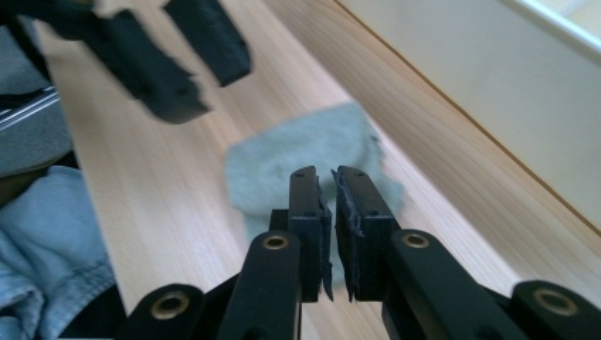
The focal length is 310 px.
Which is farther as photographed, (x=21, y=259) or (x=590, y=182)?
(x=21, y=259)

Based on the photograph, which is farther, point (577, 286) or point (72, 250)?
point (72, 250)

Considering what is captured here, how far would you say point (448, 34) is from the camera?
150 mm

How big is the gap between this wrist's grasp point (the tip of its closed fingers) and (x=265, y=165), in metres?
0.060

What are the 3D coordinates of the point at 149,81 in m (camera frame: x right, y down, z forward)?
(-0.050, -0.030, 0.103)

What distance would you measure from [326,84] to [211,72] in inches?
3.48

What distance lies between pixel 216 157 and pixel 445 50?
14.3 centimetres

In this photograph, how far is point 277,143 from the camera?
169mm

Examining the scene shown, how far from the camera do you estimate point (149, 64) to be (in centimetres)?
10.0

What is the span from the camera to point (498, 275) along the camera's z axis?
0.478 ft

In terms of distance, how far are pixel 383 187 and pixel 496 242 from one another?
6.1cm

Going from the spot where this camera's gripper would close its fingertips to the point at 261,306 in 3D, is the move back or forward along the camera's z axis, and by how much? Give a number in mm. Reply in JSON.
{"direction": "back", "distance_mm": 66}

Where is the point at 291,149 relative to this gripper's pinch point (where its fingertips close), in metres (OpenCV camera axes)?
(-0.013, -0.020, 0.051)

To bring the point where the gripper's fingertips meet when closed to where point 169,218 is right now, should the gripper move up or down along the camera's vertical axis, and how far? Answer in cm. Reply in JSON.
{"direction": "down", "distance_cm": 2.0}

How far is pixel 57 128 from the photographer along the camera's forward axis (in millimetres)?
1032

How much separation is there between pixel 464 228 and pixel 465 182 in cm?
2.6

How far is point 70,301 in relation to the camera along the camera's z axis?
216 millimetres

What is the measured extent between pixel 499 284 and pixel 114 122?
0.253 metres

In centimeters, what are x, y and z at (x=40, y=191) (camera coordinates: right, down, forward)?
(-23.9, 1.9, 28.2)

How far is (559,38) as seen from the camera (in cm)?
10.6

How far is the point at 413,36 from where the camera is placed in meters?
0.175

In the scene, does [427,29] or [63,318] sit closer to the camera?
[427,29]

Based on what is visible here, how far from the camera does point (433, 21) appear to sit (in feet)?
0.506

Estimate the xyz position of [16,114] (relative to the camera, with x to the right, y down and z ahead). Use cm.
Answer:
(-100.1, -20.2, 108.1)

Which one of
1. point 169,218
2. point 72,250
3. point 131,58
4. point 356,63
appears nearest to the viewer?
point 131,58

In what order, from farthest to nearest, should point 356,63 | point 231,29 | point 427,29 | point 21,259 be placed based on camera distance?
point 21,259 > point 356,63 > point 427,29 > point 231,29

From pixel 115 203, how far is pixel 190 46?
0.383 feet
